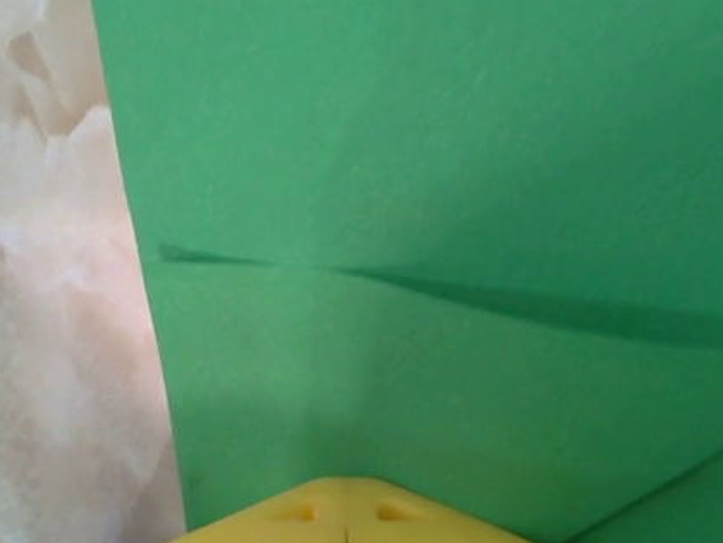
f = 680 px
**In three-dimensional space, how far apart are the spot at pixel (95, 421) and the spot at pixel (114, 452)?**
Roughly 0.7 centimeters in a straight line.

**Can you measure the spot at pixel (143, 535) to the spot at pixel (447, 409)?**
My estimate is 8.0 centimeters.

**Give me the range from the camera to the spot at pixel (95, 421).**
Maybe 13.4 centimeters.

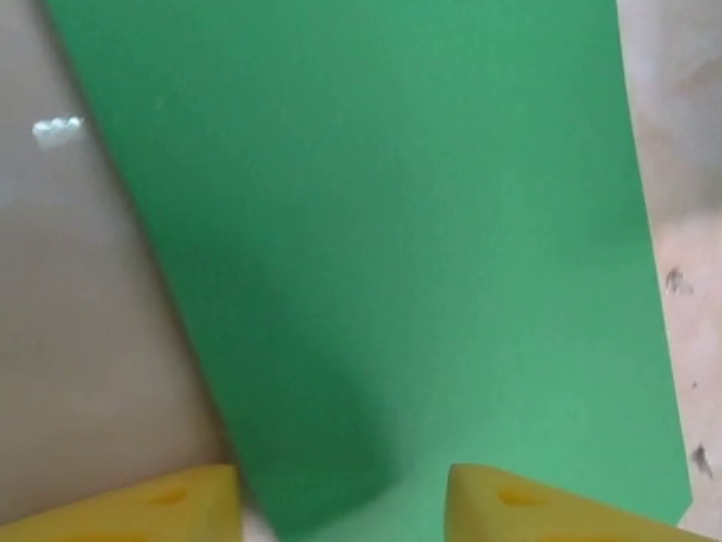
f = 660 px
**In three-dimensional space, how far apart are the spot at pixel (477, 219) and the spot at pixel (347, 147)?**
Roughly 2.9 centimeters in a straight line.

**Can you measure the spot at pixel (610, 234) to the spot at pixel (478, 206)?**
My estimate is 3.8 centimeters.

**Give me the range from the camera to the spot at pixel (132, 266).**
Maybe 8.1 centimeters.

